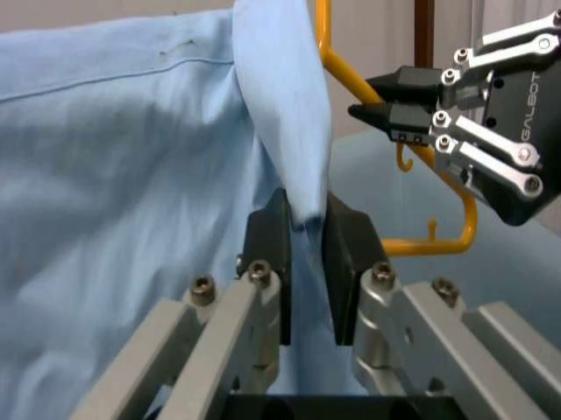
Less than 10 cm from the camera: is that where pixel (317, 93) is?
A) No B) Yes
A
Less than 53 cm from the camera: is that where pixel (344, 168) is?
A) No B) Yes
A
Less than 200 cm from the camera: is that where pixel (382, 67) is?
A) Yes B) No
A
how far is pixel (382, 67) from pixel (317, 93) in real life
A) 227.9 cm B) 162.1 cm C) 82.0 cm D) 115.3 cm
C
